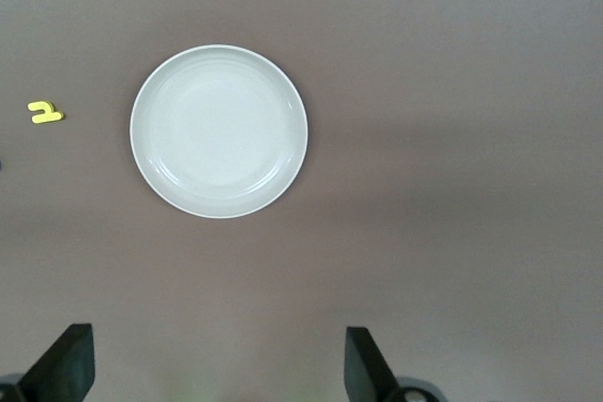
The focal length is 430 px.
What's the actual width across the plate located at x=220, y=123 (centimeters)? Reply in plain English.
The width of the plate located at x=220, y=123 is 19.8 cm.
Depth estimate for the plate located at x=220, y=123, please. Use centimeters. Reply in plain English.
The plate located at x=220, y=123 sits 49.5 cm from the camera.
